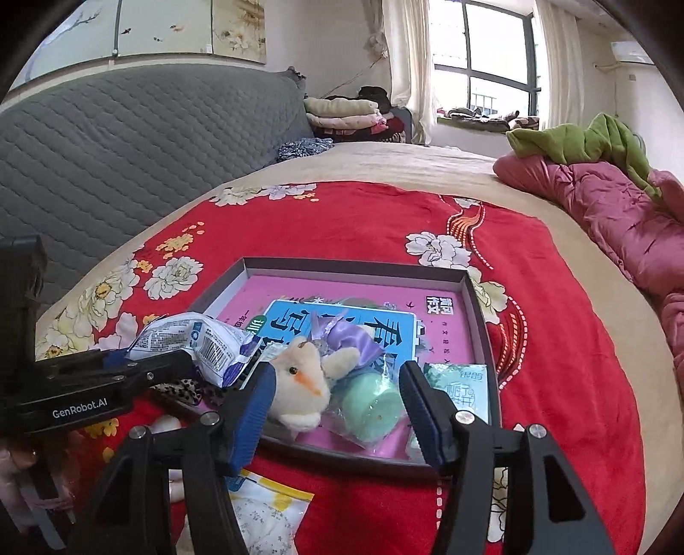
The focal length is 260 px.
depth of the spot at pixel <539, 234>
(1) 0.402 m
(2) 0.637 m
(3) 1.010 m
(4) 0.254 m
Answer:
1
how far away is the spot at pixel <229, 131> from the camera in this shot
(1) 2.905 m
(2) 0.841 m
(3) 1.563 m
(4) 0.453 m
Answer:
2
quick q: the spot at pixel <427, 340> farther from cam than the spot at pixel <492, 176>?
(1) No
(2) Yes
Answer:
1
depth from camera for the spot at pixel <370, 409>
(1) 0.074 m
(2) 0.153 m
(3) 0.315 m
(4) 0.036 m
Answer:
2
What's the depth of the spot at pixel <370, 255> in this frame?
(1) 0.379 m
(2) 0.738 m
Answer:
1
